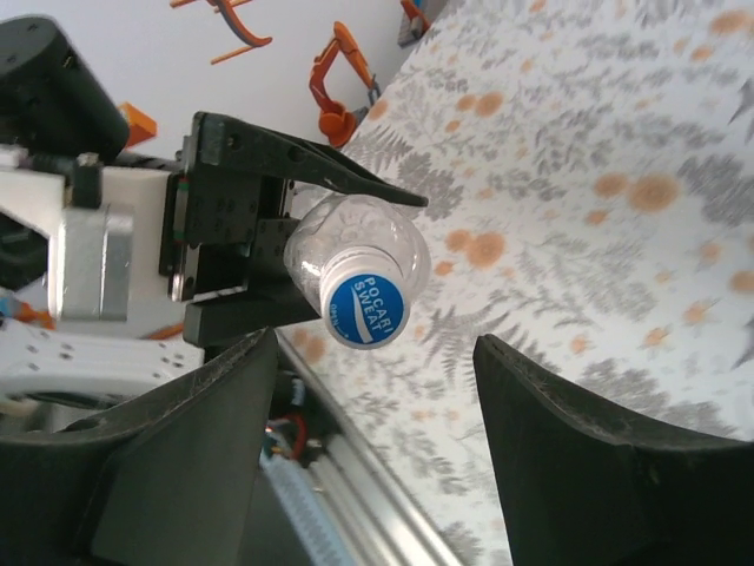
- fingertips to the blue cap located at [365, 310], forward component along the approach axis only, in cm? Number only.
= 0.8
